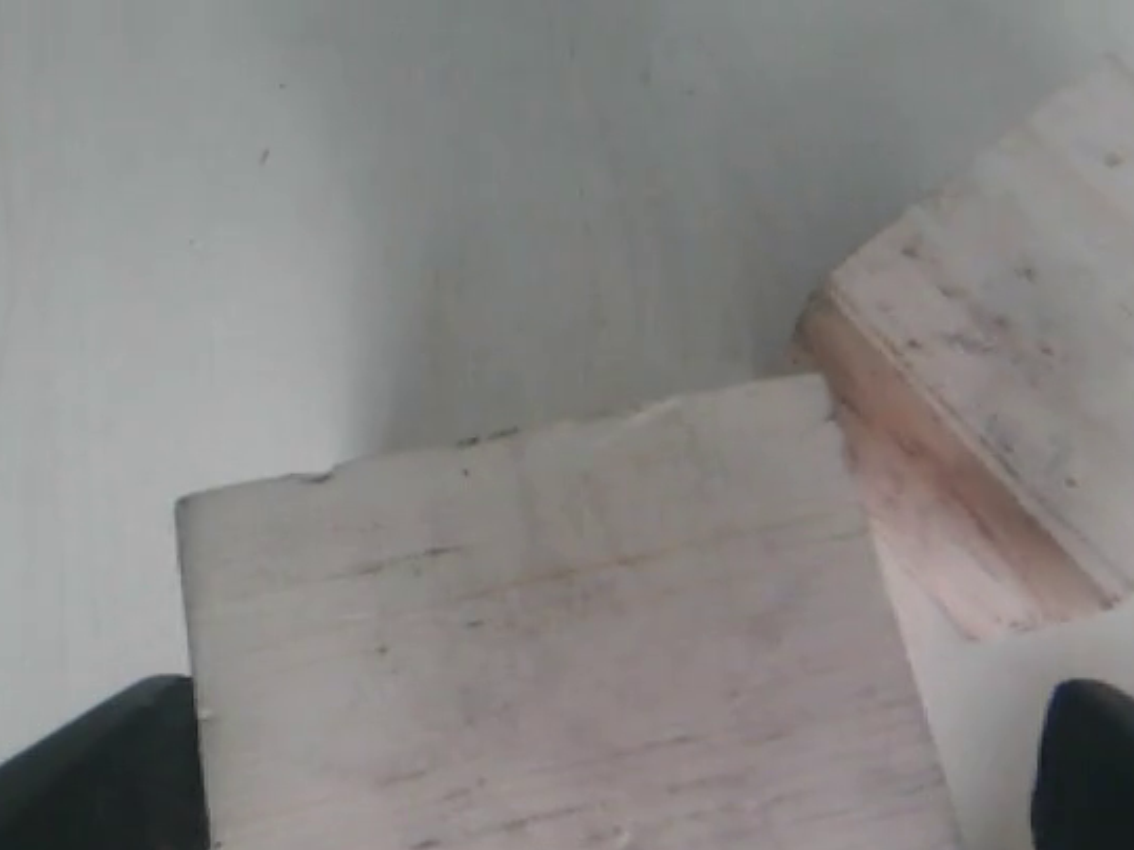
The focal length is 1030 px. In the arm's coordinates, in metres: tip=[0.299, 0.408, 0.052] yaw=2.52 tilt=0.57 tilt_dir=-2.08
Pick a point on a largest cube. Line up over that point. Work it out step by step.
Largest cube: at (567, 718)
Where the gripper would land: (619, 740)
Gap right in the picture ≈ -0.005 m
Gap up in the picture ≈ 0.002 m
Picture right, in the arm's axes = (cos(yaw), sin(yaw)) = (cos(2.52), sin(2.52)) = (-0.813, 0.582)
Picture up, in the arm's axes = (-sin(yaw), cos(yaw)) = (-0.582, -0.813)
Move = gap right * picture right + gap up * picture up = -0.005 * (-0.813, 0.582) + 0.002 * (-0.582, -0.813) = (0.003, -0.005) m
Goal = tip + move = (0.299, 0.408) + (0.003, -0.005) = (0.302, 0.403) m
Distance to move = sqrt(0.003^2 + (-0.005)^2) = 0.006 m
Lined up before the move (within 0.02 m)? 0.006 < 0.02, so yes
